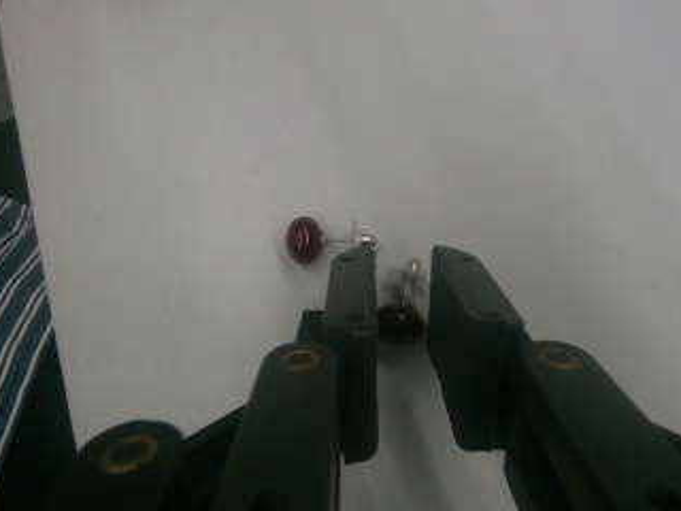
The camera sees the spot at column 37, row 486 at a depth of 0.155 m.
A straight line from the spot at column 126, row 67 to the spot at column 460, row 233 would be 0.105 m long.
The spot at column 201, row 67 lies at roughly 0.132 m from the camera.
The distance separating the spot at column 201, row 67 and the spot at column 126, row 316 is roughly 0.072 m.
Measured from the camera, the spot at column 460, row 233 is 0.117 m away.
Relative to the camera, the spot at column 569, row 205 sits at a depth of 0.118 m.
The spot at column 126, row 316 sits 0.115 m from the camera.
The distance of the spot at column 37, row 486 from the spot at column 239, row 209 is about 0.121 m.
